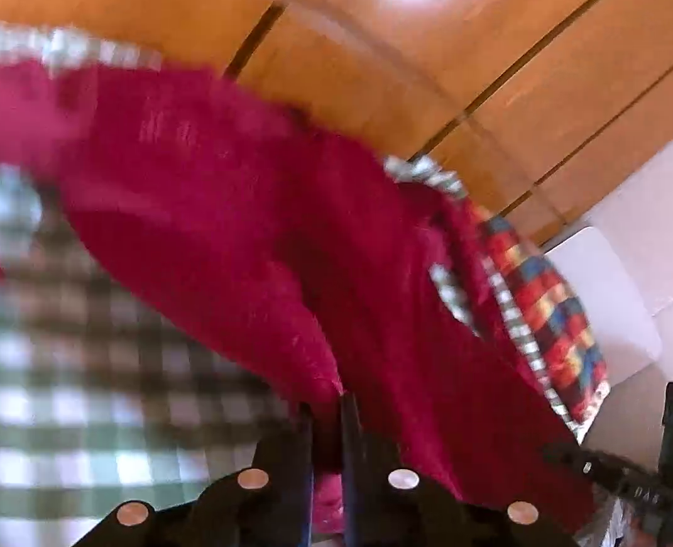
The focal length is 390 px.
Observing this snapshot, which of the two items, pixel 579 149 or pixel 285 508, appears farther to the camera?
pixel 579 149

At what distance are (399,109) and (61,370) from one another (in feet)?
1.975

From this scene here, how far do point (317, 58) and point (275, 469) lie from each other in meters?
0.532

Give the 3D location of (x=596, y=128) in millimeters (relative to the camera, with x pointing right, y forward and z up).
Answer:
(638, 744, 372)

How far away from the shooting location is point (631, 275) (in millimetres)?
986

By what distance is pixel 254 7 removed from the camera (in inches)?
15.48

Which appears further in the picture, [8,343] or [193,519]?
[8,343]

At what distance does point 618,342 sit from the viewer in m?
1.007

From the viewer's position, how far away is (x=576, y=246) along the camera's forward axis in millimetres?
1134

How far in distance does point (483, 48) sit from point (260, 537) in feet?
2.230

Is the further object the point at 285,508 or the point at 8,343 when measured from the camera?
the point at 8,343

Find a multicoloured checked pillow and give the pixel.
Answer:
(555, 311)

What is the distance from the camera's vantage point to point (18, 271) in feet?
0.515

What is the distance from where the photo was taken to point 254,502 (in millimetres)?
68

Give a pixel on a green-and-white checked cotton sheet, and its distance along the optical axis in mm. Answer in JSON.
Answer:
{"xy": [27, 418], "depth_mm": 122}

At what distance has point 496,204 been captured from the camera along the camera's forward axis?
0.901m

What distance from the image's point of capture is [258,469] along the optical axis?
0.080 metres

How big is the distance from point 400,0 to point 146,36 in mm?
338

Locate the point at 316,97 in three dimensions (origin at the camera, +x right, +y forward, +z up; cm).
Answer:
(-2.7, 53.4, 26.5)
